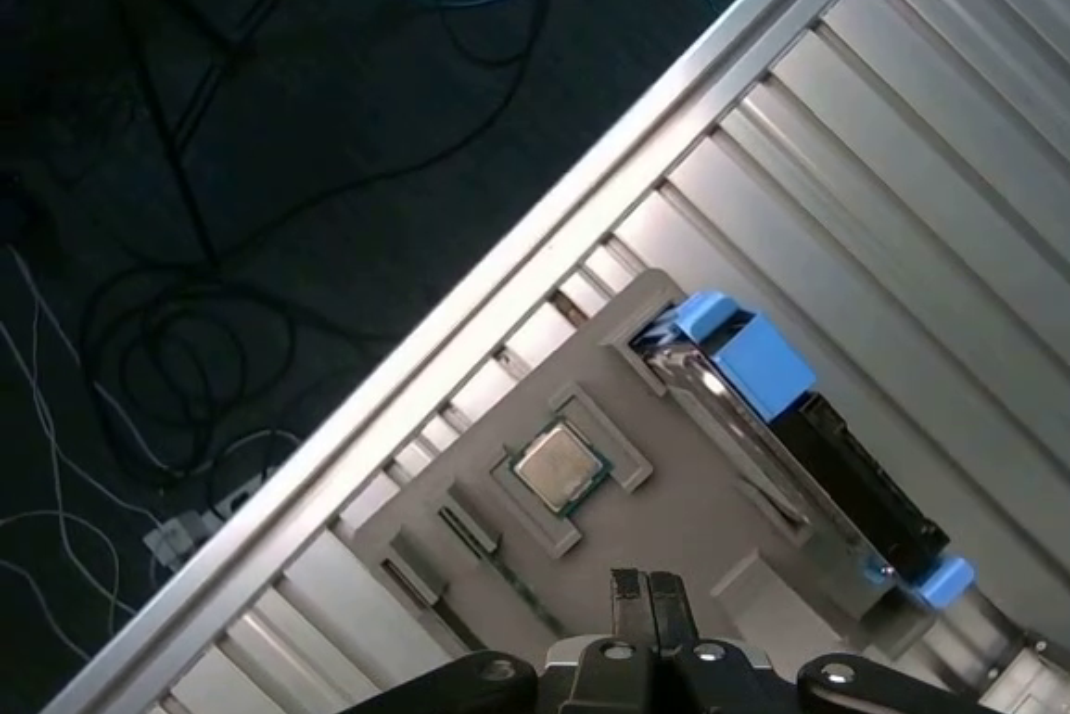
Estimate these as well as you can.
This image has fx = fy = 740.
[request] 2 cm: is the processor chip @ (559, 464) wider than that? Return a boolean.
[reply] true
